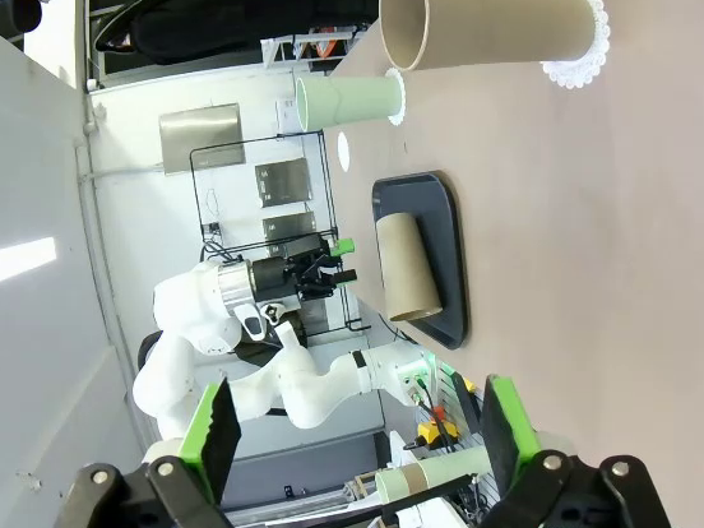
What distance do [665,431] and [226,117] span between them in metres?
4.551

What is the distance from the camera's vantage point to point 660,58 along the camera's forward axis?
25.0cm

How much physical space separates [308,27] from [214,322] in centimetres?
216.4

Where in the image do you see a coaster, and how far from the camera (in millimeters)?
(401, 111), 726 millimeters

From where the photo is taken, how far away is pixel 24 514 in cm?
180.1

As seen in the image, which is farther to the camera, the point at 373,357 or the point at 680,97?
the point at 373,357

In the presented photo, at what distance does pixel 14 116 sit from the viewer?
8.030 ft

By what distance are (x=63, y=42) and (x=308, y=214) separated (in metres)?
3.026

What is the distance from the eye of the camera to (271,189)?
4.460 meters

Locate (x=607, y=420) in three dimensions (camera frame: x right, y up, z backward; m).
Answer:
(0.243, -0.149, -0.375)

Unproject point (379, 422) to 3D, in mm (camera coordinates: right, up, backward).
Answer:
(324, -1868, -5215)

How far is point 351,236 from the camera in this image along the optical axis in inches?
47.27

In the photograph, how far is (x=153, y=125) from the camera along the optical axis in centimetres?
417.3

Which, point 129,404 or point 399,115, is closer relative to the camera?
point 399,115

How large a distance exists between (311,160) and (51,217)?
2518mm

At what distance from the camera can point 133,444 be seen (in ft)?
13.336

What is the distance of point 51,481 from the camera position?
2.236 m

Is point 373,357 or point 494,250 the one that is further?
point 373,357

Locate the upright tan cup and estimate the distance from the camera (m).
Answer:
(487,14), 0.264 m
